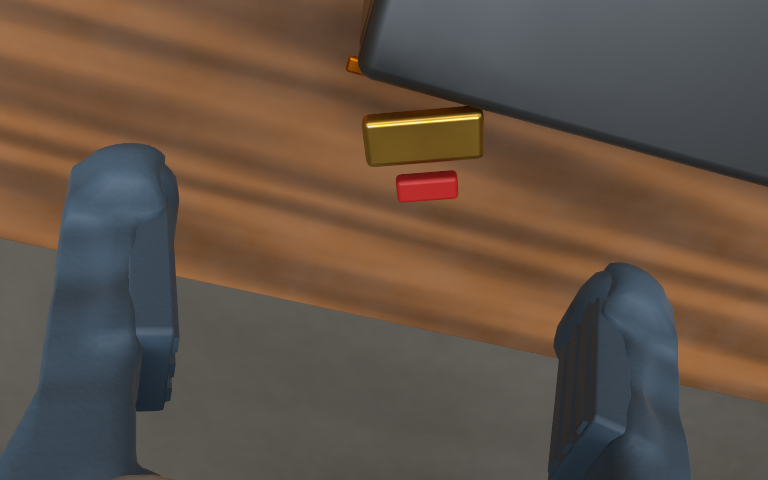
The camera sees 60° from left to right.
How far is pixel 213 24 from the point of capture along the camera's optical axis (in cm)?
35.0

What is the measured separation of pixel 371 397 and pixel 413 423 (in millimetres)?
155

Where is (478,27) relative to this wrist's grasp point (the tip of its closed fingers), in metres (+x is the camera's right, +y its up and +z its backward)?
(0.035, 0.081, -0.123)

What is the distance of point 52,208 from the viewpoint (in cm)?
41.8

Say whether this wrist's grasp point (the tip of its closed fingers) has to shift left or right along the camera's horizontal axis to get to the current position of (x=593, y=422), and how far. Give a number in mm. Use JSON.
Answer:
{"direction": "right", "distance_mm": 30}

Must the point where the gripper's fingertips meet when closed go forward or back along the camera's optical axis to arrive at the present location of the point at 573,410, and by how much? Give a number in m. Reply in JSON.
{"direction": "back", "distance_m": 0.021}

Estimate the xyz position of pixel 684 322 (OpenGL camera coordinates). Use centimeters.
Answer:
(21.2, -5.8, -47.0)

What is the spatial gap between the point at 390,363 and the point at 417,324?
1.25 m

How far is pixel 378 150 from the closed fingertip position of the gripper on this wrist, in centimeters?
15.9

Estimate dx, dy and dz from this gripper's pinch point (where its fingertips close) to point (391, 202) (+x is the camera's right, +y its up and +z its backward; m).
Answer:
(0.005, 0.026, -0.290)

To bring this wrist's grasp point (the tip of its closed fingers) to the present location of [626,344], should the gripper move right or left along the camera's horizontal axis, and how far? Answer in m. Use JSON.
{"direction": "right", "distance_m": 0.040}

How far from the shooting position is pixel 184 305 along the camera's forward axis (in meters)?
1.59

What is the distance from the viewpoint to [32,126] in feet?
1.26

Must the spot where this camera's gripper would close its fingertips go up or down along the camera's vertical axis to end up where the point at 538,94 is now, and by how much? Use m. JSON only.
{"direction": "up", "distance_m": 0.059}

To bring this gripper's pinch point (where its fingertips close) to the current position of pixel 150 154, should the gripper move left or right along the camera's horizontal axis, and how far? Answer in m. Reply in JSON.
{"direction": "left", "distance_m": 0.036}

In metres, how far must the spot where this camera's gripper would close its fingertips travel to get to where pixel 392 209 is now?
0.29

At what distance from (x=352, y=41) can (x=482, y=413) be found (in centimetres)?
159.0

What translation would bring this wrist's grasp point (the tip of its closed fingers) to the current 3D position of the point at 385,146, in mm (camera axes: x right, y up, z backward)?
(1, 41, -153)

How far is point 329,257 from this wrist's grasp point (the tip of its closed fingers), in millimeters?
318

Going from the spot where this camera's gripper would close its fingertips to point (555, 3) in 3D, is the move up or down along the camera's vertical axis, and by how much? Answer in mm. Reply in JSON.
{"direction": "up", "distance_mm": 87}
